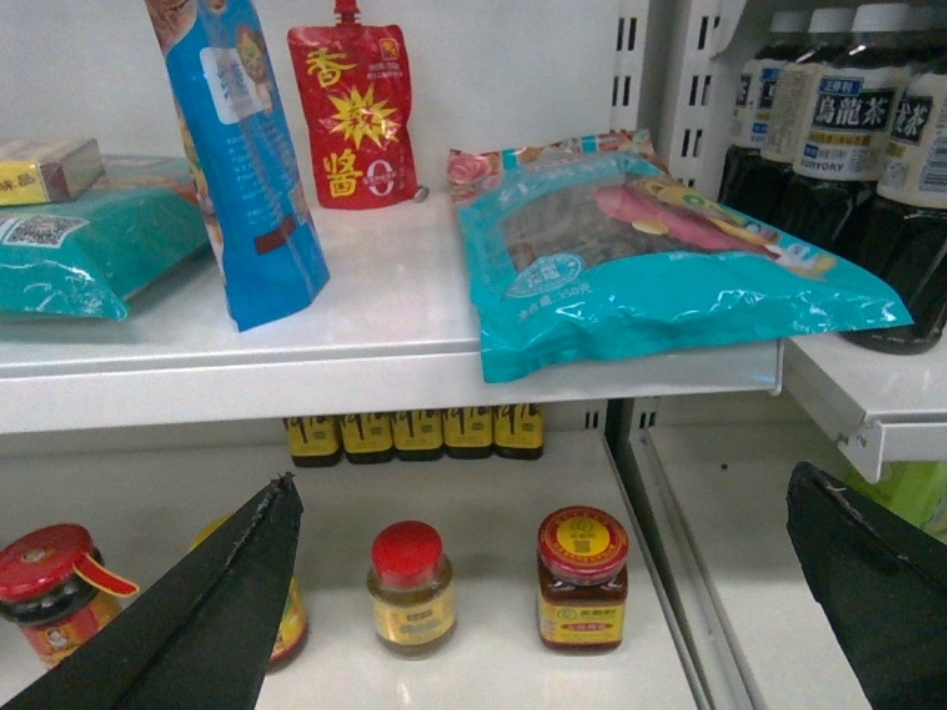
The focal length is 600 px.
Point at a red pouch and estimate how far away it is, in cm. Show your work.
Position in the image: (352, 77)
Edge pixels: (306, 114), (410, 94)
Apparent size = √((410 - 306)² + (114 - 94)²) = 106 px
Real size ≈ 9.4 cm
Distance = focal length × real size / apparent size = 600 × 9.4 / 106 = 53.2 cm
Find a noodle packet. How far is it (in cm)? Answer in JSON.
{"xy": [234, 132], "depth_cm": 28.7}
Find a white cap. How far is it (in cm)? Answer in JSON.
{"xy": [823, 22], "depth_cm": 45.1}
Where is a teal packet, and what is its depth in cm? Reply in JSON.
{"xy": [600, 259], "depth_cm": 31.2}
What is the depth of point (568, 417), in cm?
77.0
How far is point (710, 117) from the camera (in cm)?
59.3
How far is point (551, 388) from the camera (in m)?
0.303
